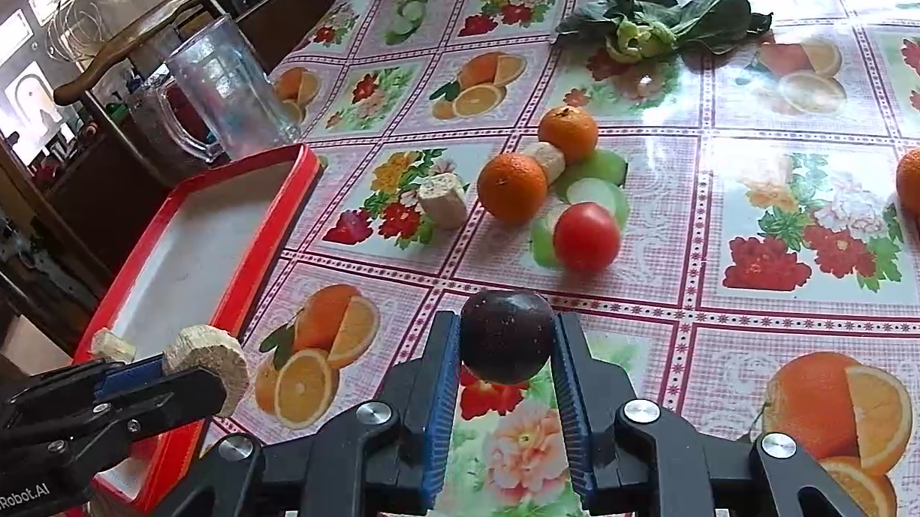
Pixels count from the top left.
Would you mind estimating how wide the red tomato @ 584,232 is in cm? Round it. Number only.
Answer:
3
Nearer to camera: the red tomato @ 584,232, or the red-rimmed white tray @ 200,263?
Answer:
red tomato
If I drew a straight line from the red-rimmed white tray @ 200,263 to the red tomato @ 584,232, how long would it be in cm? Round it. Number only.
Answer:
33
